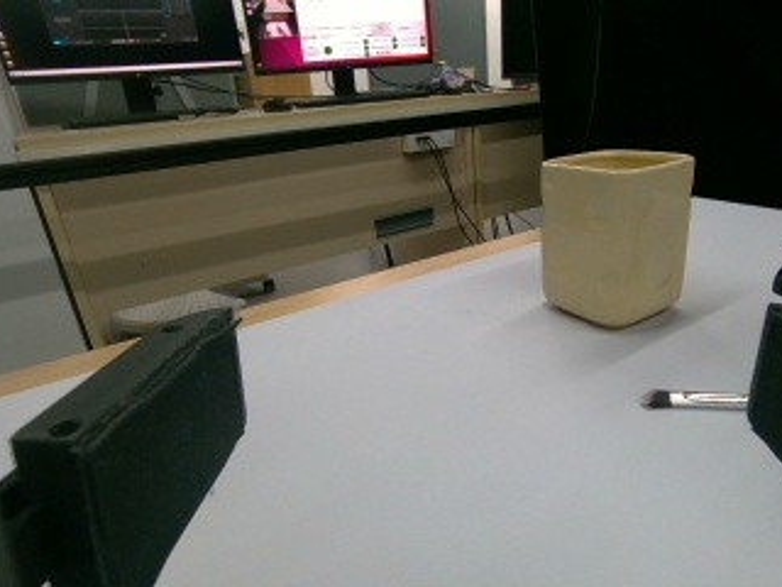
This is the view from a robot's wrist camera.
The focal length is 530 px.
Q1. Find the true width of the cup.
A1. My estimate is 9.7cm.

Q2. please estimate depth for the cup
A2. Depth: 32.7cm.

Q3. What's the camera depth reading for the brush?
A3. Roughly 28.6cm from the viewpoint.

